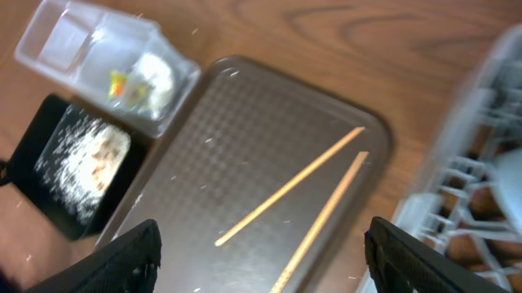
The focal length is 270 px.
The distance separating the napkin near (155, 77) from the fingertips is four hundred ten millimetres.
